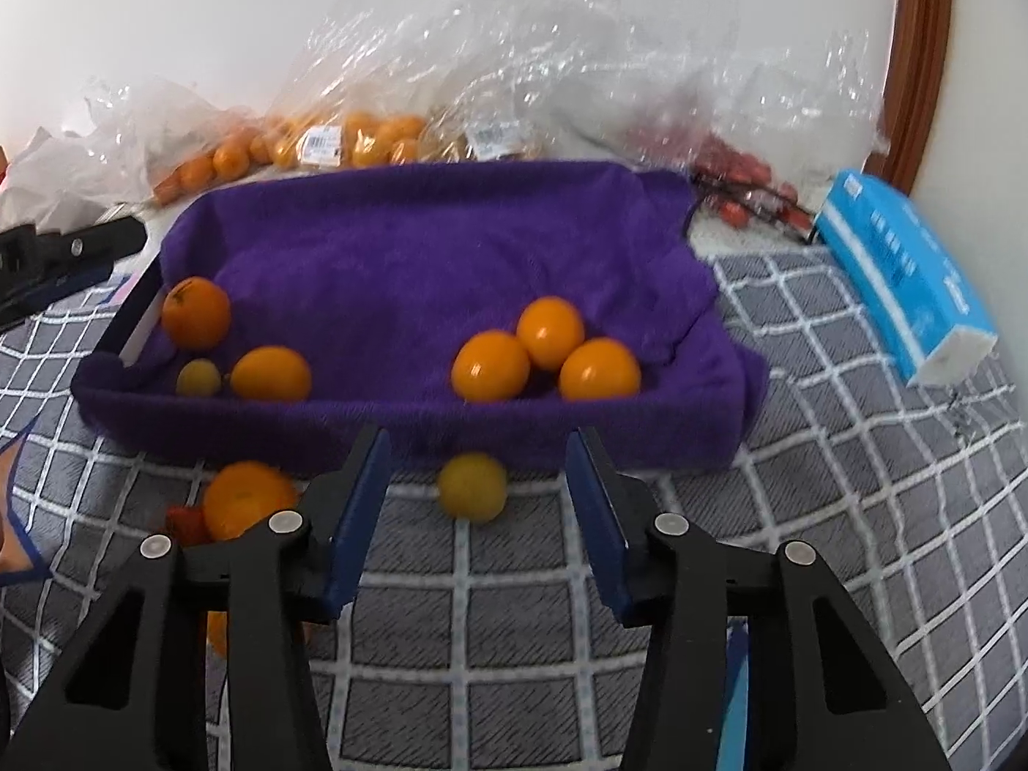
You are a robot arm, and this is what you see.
Prompt: If the yellow fruit near (472,487) is struck on the side facing away from the red fruit near (184,523), which way does it get knocked from the camera's view, right or left?
Response: left

Prompt: If the yellow fruit near (472,487) were tagged 'small' and the purple towel near (397,234) tagged 'large', would the tags be wrong?
Response: no

Prompt: To approach the yellow fruit near (472,487) from the side away from the red fruit near (184,523), do I come in from the right or left, in the camera view?
Response: right

